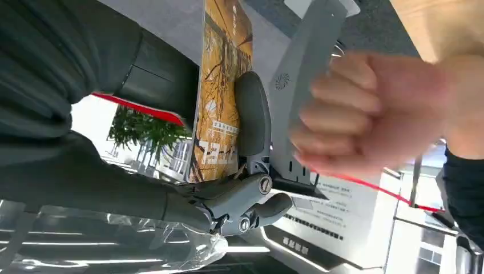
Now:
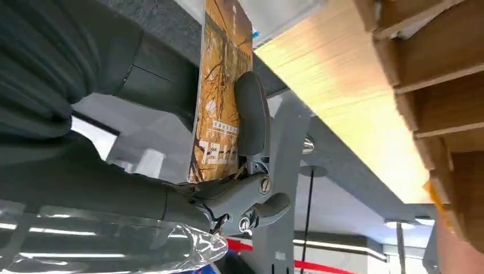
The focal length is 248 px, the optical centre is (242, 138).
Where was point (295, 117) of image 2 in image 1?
[327, 16]
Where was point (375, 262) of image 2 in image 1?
[389, 178]
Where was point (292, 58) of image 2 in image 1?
out of view
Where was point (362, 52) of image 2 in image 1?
out of view
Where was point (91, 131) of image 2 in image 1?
hidden
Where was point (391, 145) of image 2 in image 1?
out of view
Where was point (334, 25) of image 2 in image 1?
out of view
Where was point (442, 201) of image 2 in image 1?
out of view
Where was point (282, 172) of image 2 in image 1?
[307, 76]
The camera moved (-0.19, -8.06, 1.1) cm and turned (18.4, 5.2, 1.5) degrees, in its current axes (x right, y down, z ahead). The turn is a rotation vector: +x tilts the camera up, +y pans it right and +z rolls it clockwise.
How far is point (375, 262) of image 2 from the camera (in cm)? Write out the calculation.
In image 1: (389, 178)
Lens distortion: small
Corrected for the turn = (389, 178) rotated by (-18.4, -5.2, -1.5) degrees = (376, 259)
Shift in y = 259 - 262 = -3 px, too small to triangulate
Depth: about 456.7 cm
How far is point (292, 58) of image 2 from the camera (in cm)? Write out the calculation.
In image 1: out of view, so can't triangulate
Depth: about 22.4 cm
